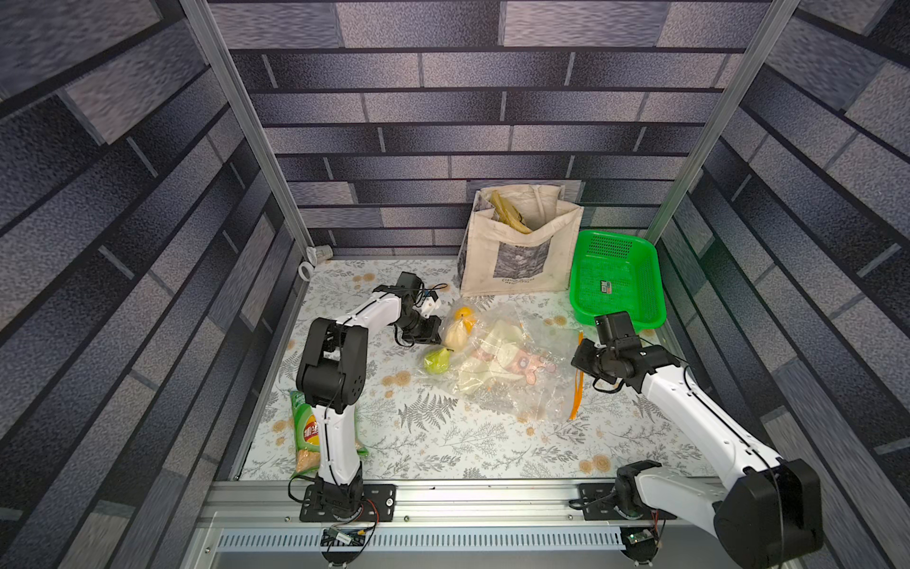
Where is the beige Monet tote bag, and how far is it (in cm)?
(494, 257), 99.5 cm
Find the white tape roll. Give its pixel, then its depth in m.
(315, 254), 1.172 m
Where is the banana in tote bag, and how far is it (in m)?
(507, 213), 0.965 m
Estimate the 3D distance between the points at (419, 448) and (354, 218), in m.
0.742
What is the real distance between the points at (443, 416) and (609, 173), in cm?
84.4
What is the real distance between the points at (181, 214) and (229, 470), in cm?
61.1
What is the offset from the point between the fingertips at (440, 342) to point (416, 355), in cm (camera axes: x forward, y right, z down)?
2.1, -6.8, 4.2
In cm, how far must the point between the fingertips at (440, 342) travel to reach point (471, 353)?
9.4
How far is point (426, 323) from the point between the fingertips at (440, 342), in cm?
10.7
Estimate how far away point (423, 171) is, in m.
1.022
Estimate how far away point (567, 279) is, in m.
1.113
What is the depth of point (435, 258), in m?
1.243
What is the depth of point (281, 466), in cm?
80.8
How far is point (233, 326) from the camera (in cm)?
84.1
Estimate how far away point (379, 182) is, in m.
1.046
